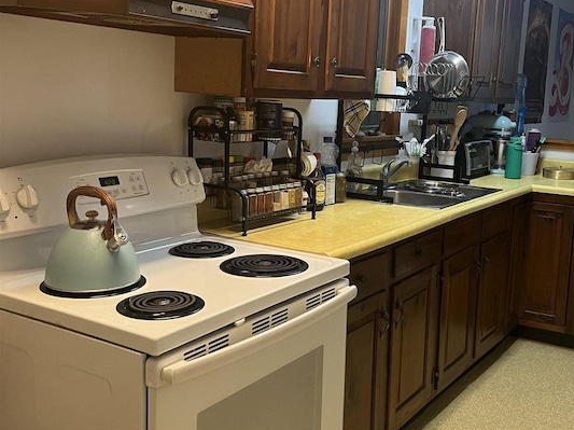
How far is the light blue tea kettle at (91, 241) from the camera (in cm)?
160.0
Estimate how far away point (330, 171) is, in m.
3.000
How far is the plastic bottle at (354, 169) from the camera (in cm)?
326.2
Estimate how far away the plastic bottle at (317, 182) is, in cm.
274.2
